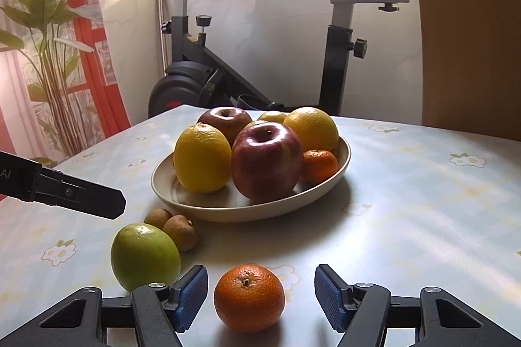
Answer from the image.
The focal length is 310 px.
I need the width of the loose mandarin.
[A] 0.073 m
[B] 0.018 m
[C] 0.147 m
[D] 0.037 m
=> [D]
